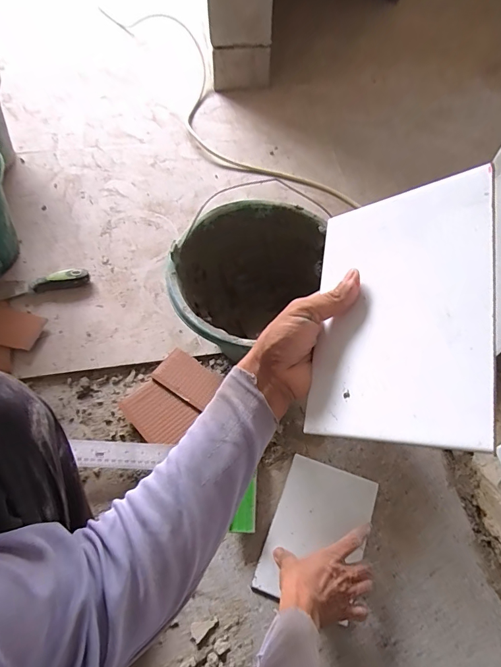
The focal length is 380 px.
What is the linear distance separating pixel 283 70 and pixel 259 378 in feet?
3.591

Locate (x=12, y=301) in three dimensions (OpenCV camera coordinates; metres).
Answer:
(-0.434, -0.053, 0.731)

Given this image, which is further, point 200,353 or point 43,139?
point 43,139

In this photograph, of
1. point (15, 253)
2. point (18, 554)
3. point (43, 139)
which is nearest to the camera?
point (18, 554)

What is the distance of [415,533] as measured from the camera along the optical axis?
0.550m

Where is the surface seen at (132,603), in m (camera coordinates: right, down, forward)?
(-0.084, 0.194, 0.266)

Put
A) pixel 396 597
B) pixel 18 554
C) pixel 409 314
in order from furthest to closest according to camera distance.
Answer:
pixel 396 597, pixel 409 314, pixel 18 554

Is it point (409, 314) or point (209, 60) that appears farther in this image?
point (209, 60)

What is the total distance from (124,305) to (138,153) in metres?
0.438

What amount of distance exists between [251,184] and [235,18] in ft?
1.375

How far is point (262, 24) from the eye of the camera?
1.023 metres

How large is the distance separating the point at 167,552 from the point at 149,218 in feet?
2.377

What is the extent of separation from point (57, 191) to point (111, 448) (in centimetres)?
60.5

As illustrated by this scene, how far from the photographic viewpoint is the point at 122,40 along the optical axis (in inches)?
46.26

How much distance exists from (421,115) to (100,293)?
928 mm

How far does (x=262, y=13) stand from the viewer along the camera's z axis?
1006 millimetres

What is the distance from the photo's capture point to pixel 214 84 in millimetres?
1097

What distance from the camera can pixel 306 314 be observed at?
1.010 ft

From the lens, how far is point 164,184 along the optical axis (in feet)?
3.002

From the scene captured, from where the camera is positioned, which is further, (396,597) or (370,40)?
(370,40)

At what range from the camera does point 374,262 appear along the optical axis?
0.321 m

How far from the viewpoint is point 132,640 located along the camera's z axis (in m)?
0.269

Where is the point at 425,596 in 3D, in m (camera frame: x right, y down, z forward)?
(0.248, 0.374, 0.508)
